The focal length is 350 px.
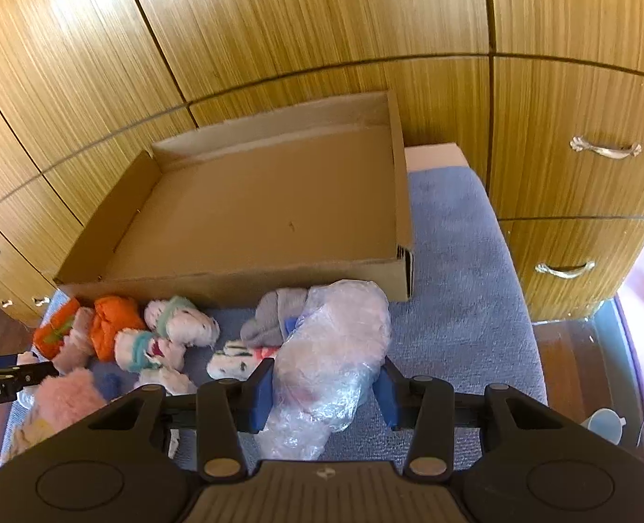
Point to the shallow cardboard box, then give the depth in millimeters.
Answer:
(257,209), 316 millimeters

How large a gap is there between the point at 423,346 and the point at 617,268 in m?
0.568

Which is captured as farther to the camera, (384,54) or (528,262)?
(528,262)

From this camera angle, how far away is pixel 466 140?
0.357 meters

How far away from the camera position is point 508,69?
0.280m

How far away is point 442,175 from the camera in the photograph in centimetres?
29.5

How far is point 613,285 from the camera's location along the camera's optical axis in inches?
20.55

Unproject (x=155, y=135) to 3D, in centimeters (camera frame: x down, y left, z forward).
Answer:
(-16.5, 21.1, 39.0)

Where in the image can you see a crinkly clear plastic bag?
(332, 363)

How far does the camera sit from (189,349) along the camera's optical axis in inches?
9.05

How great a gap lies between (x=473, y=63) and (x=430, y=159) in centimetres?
11.5

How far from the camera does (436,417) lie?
0.235 feet

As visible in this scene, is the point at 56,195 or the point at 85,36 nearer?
the point at 85,36

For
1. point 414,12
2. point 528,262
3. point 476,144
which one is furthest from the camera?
point 528,262

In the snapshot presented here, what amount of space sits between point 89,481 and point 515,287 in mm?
238

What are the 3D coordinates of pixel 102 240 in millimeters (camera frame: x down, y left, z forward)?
(-27, 238, 327)

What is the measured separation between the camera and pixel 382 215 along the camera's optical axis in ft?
0.885

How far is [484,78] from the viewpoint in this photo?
29.5cm

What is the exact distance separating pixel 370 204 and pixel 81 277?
0.285 metres
